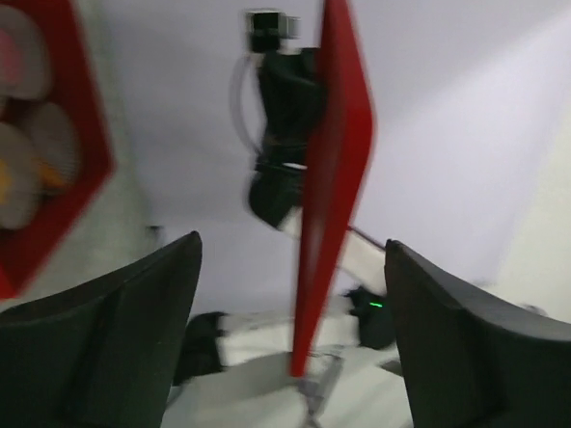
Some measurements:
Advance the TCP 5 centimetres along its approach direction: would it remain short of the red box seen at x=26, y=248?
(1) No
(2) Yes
(2)
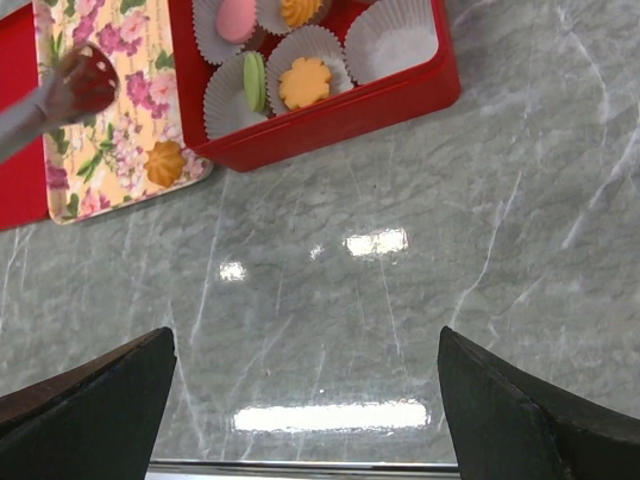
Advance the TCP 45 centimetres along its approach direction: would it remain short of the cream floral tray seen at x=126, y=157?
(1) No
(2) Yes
(1)
